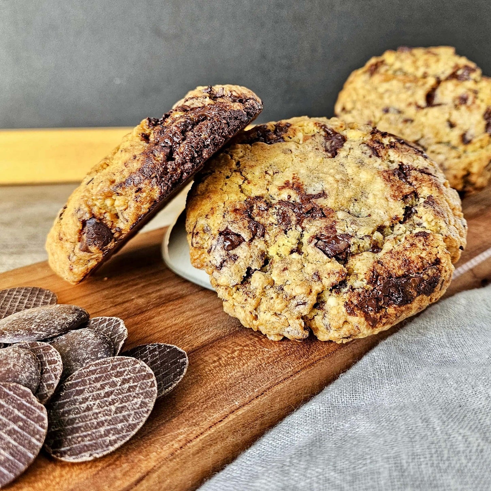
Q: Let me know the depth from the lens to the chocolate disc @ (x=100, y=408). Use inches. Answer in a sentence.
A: Measured from the camera, the chocolate disc @ (x=100, y=408) is 7 inches away.
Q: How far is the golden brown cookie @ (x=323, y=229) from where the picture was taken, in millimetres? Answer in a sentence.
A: Relative to the camera, the golden brown cookie @ (x=323, y=229) sits at a depth of 211 millimetres.
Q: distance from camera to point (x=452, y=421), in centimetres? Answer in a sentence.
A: Point (x=452, y=421) appears at a camera distance of 18 centimetres.
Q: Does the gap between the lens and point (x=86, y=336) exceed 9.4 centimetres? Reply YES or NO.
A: YES
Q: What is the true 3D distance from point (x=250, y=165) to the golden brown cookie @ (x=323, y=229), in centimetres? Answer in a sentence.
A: Point (x=250, y=165) and the golden brown cookie @ (x=323, y=229) are 4 centimetres apart.
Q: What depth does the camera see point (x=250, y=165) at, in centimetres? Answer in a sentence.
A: Looking through the camera, point (x=250, y=165) is about 23 centimetres away.
